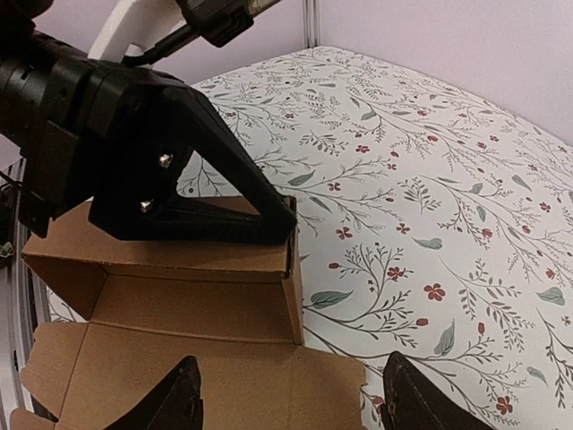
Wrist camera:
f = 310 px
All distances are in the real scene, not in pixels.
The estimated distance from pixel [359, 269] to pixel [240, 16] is 0.196 m.
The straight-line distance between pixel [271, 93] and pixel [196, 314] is 0.392 m.
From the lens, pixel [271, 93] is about 0.488 m away.
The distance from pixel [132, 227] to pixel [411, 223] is 0.233 m.
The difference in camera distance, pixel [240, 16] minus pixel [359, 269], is -0.131 m.
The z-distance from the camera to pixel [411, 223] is 0.266 m.
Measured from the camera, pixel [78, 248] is 0.143 m away.
